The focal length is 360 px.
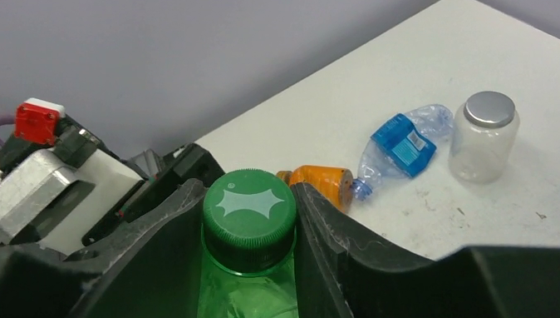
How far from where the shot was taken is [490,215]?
1.662 feet

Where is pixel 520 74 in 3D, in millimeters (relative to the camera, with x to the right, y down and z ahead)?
(403, -142, 623)

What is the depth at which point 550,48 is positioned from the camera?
63.6 centimetres

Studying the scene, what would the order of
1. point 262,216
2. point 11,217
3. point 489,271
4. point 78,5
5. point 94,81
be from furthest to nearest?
point 94,81
point 78,5
point 11,217
point 262,216
point 489,271

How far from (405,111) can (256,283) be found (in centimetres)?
58.1

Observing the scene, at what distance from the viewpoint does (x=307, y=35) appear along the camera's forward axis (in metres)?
0.736

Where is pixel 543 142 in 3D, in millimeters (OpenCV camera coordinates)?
(382, -24, 545)

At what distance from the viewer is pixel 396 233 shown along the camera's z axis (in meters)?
0.524

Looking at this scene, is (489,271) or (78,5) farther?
(78,5)

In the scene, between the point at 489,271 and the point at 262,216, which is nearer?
the point at 489,271

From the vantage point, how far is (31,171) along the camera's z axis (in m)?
0.161

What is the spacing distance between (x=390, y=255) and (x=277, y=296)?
2.38 inches

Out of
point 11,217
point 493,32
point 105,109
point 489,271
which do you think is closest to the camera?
point 489,271

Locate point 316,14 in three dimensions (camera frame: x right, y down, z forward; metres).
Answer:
(0.071, -0.288, 0.712)

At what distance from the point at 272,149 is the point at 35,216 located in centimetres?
51.7

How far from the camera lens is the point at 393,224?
53.3 centimetres

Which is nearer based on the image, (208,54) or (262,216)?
(262,216)

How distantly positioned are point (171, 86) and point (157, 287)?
64.6cm

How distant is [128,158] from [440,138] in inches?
23.51

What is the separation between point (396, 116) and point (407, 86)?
4.58 inches

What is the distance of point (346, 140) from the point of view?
2.094 ft

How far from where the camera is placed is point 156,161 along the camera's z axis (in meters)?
0.731

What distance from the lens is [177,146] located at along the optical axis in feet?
2.551
